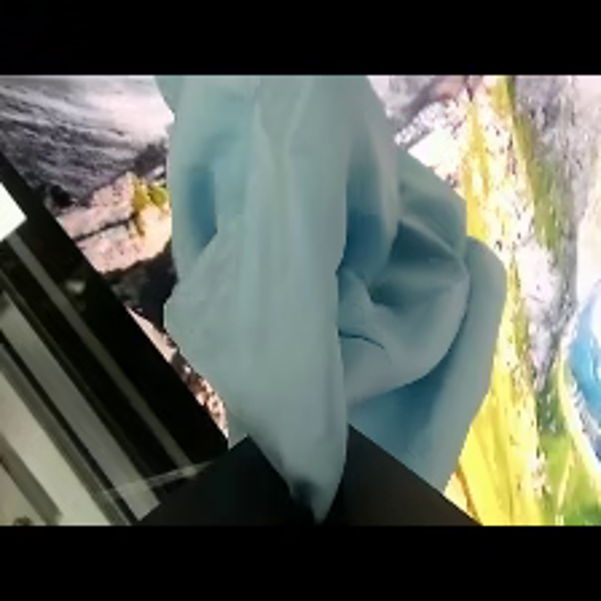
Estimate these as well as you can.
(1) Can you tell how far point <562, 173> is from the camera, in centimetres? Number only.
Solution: 54.2
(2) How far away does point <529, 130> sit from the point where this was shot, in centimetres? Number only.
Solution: 55.0
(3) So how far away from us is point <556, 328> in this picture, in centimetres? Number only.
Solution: 52.9
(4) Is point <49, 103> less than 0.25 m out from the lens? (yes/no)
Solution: No
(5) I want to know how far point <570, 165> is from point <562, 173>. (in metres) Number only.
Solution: 0.009
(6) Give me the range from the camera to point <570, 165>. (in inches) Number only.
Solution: 21.3
